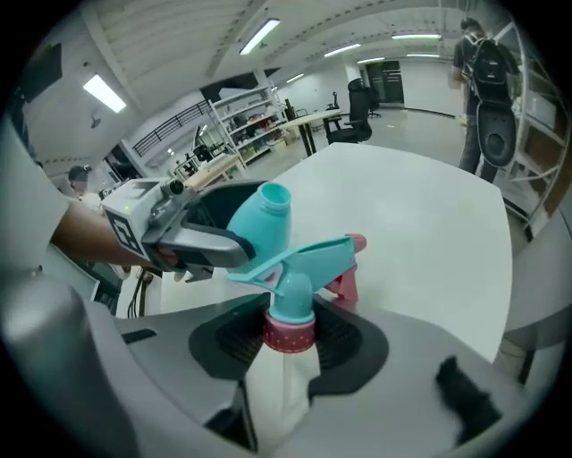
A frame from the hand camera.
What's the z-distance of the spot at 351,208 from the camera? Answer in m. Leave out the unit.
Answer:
0.248
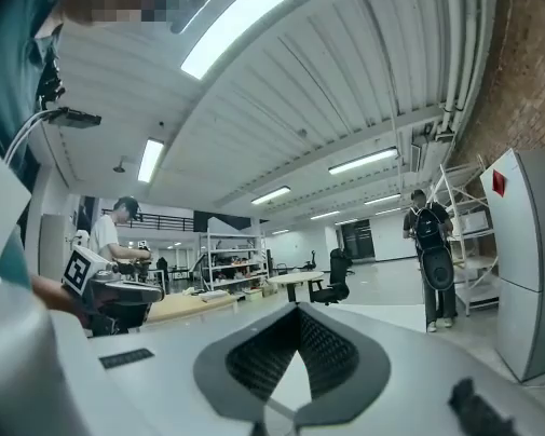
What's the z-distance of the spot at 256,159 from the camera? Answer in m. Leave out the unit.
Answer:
2.943
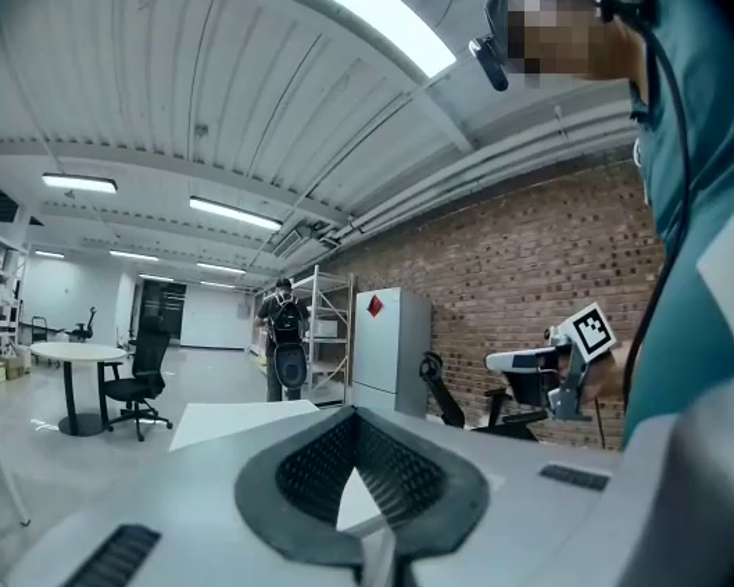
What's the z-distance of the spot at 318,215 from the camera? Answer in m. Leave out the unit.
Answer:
2.719
